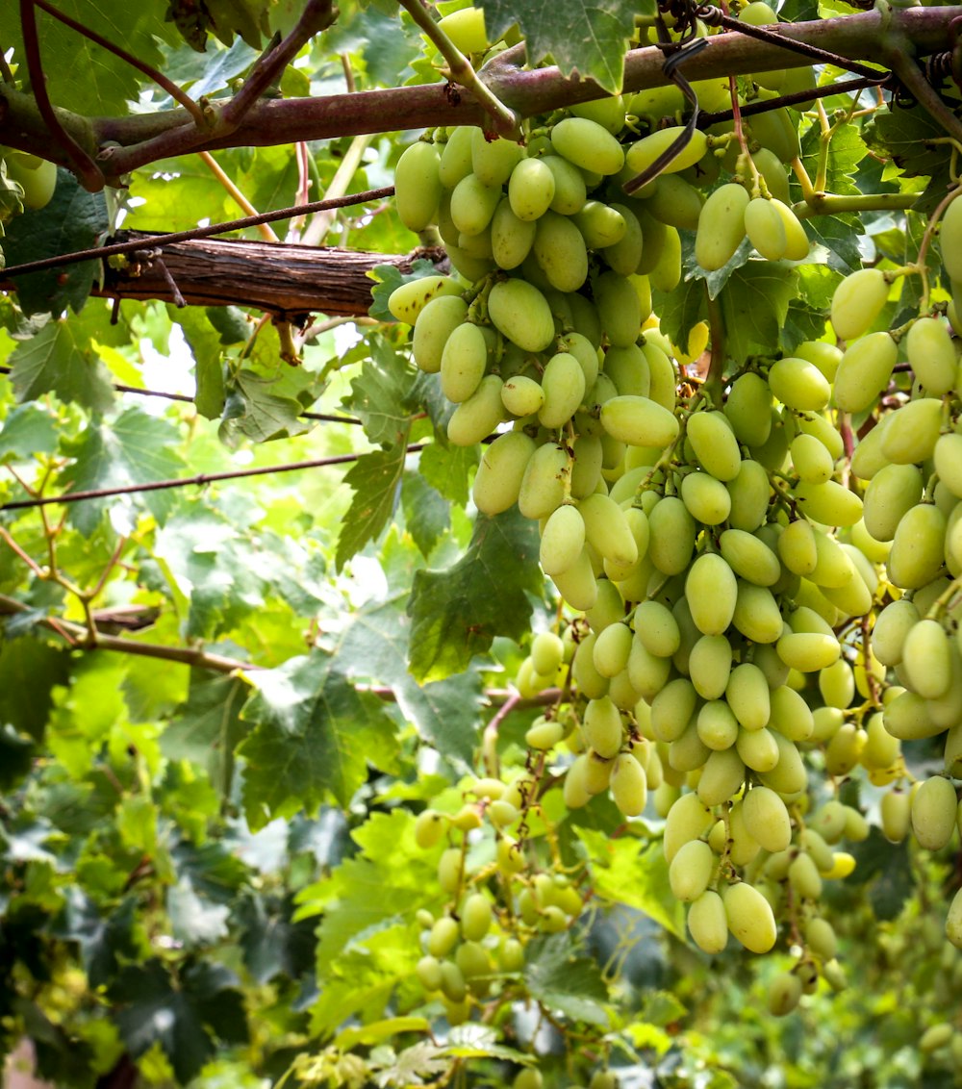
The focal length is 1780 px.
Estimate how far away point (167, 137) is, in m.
0.534
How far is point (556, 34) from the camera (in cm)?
48.0
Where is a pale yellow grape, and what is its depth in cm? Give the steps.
Location: (864, 371)
Endpoints: (842, 411), (886, 332)
Apparent size = sqrt((886 - 842)^2 + (411 - 332)^2) = 90 px
Physical size ≈ 2.4 cm
Distance from the camera = focal length * physical size / apparent size = 1780 * 2.4 / 90 = 47.5 cm
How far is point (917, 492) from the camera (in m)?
0.466
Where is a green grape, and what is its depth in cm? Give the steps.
Location: (721, 225)
Endpoints: (706, 270), (736, 182)
Apparent size = sqrt((736 - 706)^2 + (270 - 182)^2) = 93 px
Physical size ≈ 2.6 cm
Distance from the camera = focal length * physical size / apparent size = 1780 * 2.6 / 93 = 49.8 cm
